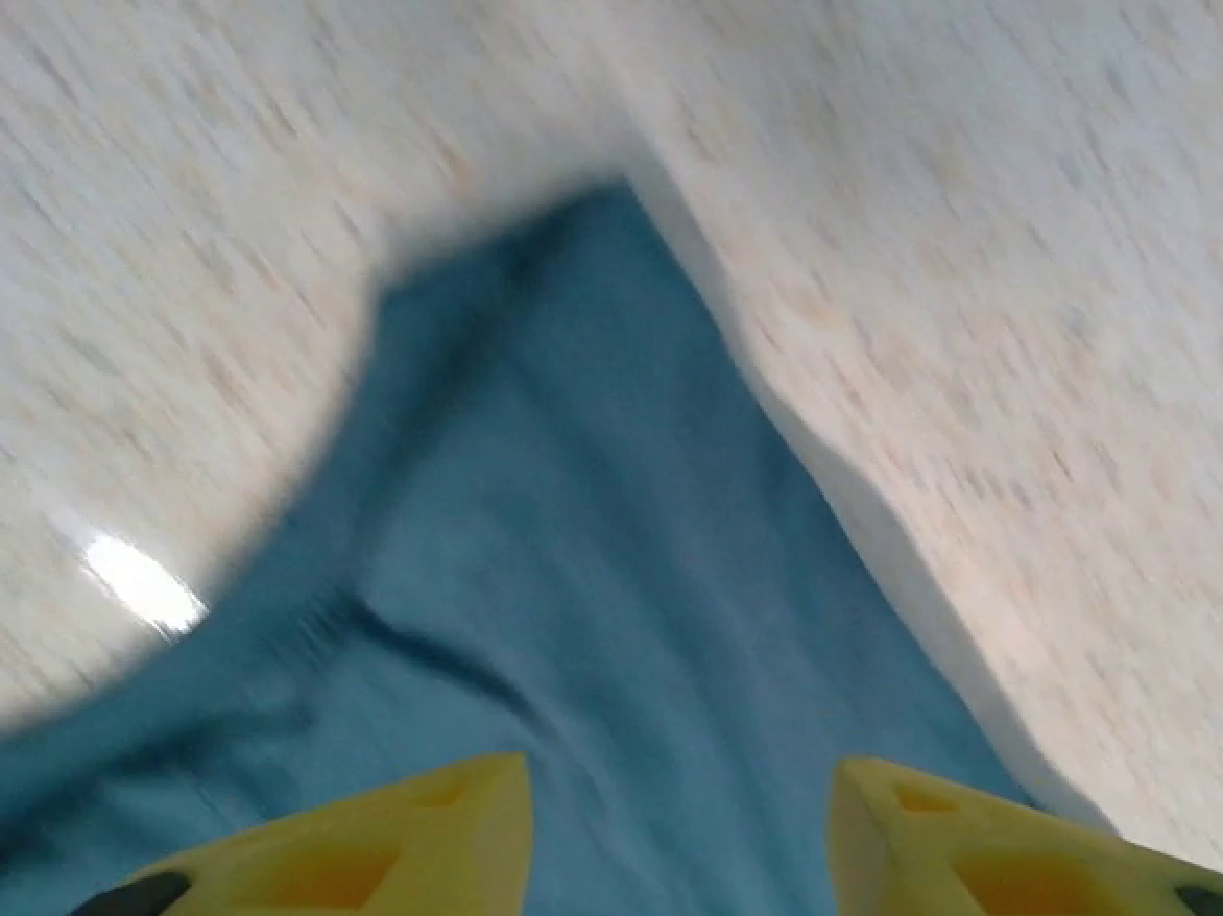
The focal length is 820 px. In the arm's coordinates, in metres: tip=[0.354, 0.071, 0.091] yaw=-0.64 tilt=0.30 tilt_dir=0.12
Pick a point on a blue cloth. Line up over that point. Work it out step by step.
Blue cloth: at (558, 551)
Spot straight below the gripper: (595, 564)
Error right in the image ≈ -0.008 m
Error up in the image ≈ 0.004 m
Image right, in the arm's axes = (cos(yaw), sin(yaw)) = (cos(-0.64), sin(-0.64)) = (0.802, -0.597)
Image up, in the arm's axes = (-sin(yaw), cos(yaw)) = (0.597, 0.802)
Move = error right * image right + error up * image up = -0.008 * (0.802, -0.597) + 0.004 * (0.597, 0.802) = (-0.004, 0.008) m
Goal = tip + move = (0.354, 0.071) + (-0.004, 0.008) = (0.350, 0.079) m
Length of the move = sqrt((-0.004)^2 + 0.008^2) = 0.009 m
Lined up to begin with (within 0.02 m)? 0.009 < 0.02, so yes
